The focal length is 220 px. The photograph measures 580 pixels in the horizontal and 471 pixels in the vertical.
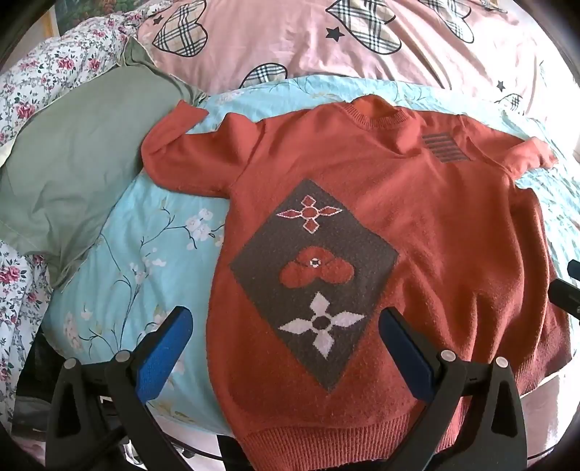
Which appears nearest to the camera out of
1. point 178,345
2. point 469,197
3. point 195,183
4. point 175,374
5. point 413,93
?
point 178,345

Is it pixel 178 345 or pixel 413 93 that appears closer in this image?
pixel 178 345

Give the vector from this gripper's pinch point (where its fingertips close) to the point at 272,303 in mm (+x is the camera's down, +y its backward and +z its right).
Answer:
(20, -73, -12)

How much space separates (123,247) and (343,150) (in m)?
0.388

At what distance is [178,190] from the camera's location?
0.340 meters

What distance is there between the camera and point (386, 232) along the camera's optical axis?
233mm

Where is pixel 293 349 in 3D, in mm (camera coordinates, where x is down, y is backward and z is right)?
(89, -175, 7)

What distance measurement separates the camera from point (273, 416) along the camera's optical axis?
0.142 m

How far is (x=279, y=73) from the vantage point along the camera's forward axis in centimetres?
49.7

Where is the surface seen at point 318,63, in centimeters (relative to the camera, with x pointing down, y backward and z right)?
(-48.5, -45.3, 9.0)

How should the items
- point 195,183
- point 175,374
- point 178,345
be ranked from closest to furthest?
point 178,345 < point 175,374 < point 195,183

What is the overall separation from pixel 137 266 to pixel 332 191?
0.286 metres

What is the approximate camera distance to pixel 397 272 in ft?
0.657

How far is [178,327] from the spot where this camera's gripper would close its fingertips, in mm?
63

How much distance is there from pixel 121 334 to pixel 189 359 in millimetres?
109

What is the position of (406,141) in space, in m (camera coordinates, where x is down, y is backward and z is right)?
(-0.179, -0.322, 0.213)

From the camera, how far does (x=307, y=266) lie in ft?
0.722

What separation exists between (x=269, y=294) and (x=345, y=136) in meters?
0.299

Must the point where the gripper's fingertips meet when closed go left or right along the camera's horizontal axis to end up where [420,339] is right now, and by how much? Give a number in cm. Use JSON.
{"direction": "right", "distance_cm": 5.5}

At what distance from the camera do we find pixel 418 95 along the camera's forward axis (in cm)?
41.4

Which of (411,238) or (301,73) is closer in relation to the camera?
(411,238)

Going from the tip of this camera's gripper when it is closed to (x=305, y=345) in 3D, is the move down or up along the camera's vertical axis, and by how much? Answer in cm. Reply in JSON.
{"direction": "down", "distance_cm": 5.1}

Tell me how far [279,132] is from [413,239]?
0.294 meters

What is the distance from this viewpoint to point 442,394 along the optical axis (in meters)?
0.044

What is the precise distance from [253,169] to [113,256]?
270 mm

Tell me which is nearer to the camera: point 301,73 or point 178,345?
point 178,345

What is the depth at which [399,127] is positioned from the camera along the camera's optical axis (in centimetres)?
33.0
